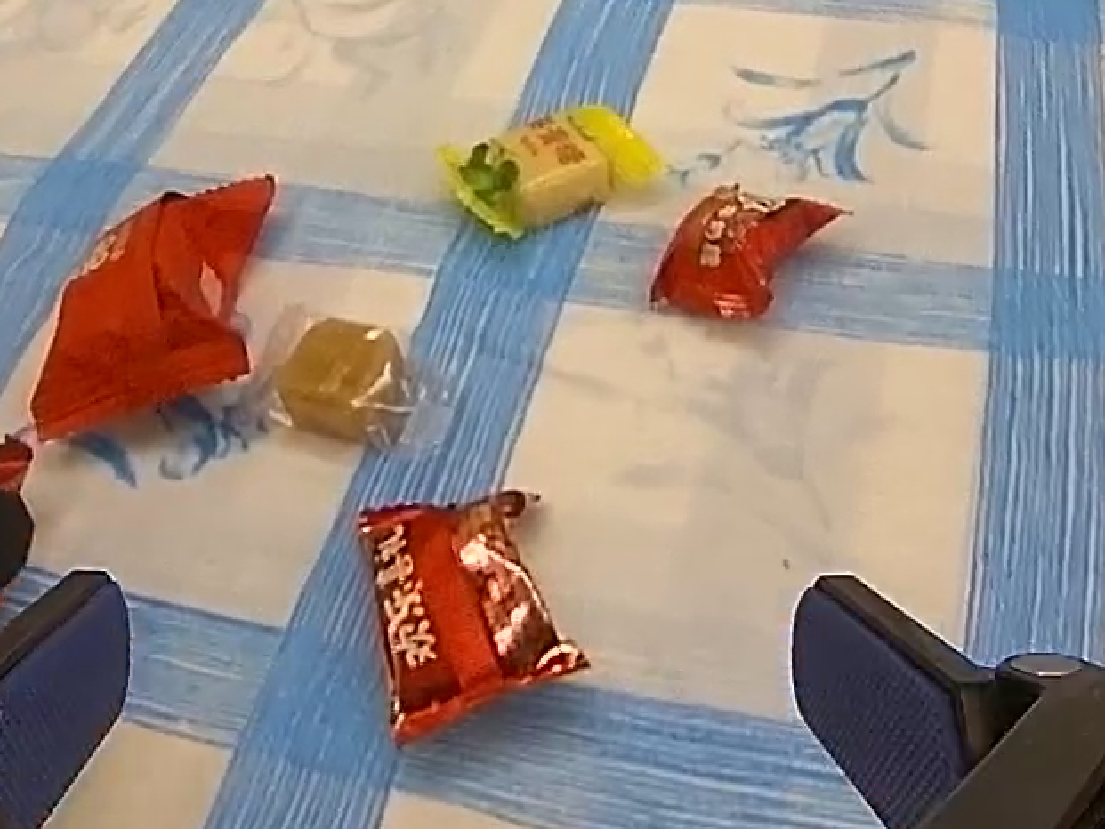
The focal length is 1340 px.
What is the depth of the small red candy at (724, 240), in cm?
27.3
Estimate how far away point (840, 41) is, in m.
0.328
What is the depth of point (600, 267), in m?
0.285
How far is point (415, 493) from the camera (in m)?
0.252
